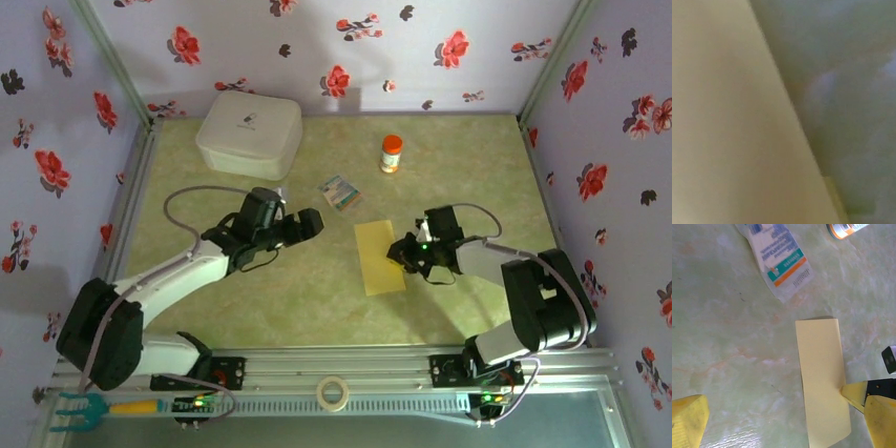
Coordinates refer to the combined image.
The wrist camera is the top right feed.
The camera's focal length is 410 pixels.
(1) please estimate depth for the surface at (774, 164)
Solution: The surface at (774, 164) sits about 3.7in away.
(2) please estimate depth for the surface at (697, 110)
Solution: The surface at (697, 110) sits about 4.0in away.
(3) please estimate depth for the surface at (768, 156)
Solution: The surface at (768, 156) sits about 3.7in away.
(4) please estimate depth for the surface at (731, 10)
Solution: The surface at (731, 10) sits about 3.4in away.
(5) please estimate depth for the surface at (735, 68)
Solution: The surface at (735, 68) sits about 3.6in away.
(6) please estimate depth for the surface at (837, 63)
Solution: The surface at (837, 63) sits about 3.0in away.
